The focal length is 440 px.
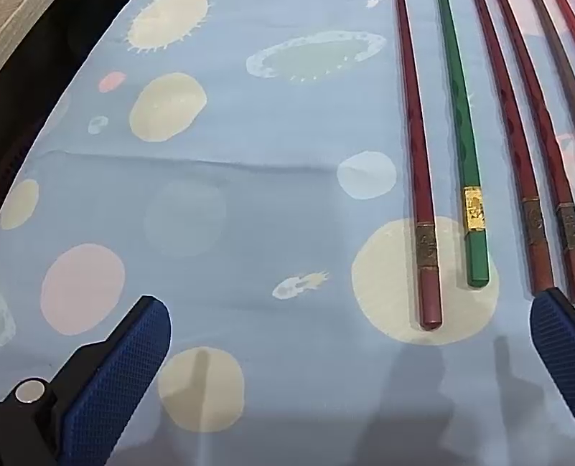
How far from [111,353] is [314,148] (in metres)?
0.131

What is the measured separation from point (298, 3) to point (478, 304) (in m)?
0.204

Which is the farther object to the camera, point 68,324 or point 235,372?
point 68,324

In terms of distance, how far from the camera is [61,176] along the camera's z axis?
8.97 inches

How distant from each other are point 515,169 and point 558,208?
0.025 metres

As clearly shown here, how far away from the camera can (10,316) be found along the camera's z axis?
0.193 meters

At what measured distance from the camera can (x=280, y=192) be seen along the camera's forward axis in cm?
18.8

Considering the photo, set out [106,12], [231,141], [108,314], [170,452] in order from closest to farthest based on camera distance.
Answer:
[170,452] < [108,314] < [231,141] < [106,12]

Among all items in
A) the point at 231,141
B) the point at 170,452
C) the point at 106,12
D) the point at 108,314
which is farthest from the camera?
the point at 106,12

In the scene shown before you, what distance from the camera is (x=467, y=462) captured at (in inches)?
4.80

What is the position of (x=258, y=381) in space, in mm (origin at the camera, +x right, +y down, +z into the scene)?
(-11, 54, 154)

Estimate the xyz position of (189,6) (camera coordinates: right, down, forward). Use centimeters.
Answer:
(-7.3, -15.4, 27.3)

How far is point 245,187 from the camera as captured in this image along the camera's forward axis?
193mm

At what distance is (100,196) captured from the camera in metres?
0.213

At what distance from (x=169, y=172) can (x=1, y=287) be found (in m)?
0.117

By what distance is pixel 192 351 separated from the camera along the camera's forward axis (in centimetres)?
16.4

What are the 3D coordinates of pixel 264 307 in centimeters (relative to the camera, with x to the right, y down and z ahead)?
(-0.9, 2.8, 16.7)

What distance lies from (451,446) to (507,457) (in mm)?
20

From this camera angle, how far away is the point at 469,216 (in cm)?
15.8

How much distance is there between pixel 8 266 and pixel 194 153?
12.5 centimetres

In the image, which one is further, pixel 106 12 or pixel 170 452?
pixel 106 12

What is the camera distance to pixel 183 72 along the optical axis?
0.788 ft

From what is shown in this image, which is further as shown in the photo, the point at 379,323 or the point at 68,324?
the point at 68,324
